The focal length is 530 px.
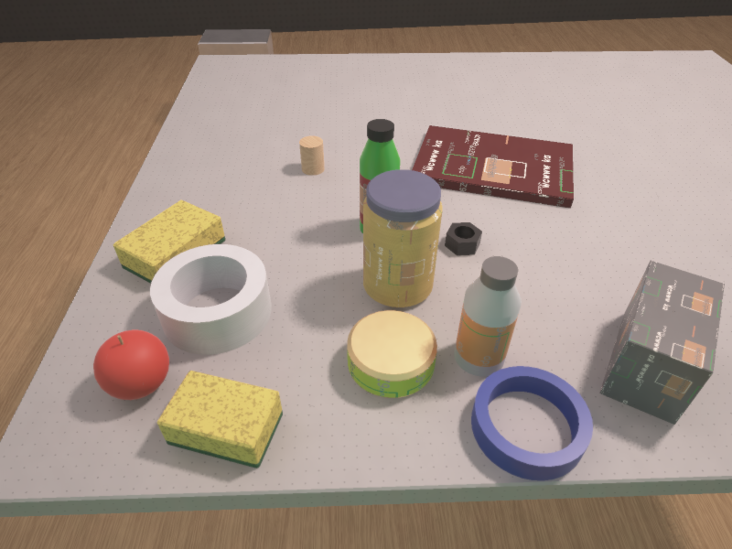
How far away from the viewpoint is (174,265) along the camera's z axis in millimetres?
556

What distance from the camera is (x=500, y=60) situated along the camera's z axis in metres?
1.089

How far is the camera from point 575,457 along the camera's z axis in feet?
1.399

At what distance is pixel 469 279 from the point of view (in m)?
0.612

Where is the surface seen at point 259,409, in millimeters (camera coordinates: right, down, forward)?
(-89, 113, 445)

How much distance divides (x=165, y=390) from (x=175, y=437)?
0.224 ft

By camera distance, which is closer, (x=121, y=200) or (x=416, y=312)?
(x=416, y=312)

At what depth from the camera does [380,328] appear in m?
0.510

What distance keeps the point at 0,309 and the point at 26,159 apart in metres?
0.972

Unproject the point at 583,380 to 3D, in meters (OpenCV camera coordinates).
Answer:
(0.208, 0.101, 0.510)

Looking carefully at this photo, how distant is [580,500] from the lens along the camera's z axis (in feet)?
4.111

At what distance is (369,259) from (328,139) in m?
0.366

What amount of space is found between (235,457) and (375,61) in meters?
0.878

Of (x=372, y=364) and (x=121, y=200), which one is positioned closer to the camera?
(x=372, y=364)

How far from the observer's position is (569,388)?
0.475m

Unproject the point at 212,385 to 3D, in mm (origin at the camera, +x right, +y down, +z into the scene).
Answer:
(-133, 96, 462)

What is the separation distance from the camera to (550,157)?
2.565 feet

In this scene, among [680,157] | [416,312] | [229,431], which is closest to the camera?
[229,431]

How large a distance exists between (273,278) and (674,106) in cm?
78.9

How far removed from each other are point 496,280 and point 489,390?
10.3 centimetres

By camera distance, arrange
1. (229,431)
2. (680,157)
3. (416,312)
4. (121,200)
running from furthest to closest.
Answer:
(121,200), (680,157), (416,312), (229,431)

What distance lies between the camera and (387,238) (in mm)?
511

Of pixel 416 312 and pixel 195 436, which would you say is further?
pixel 416 312
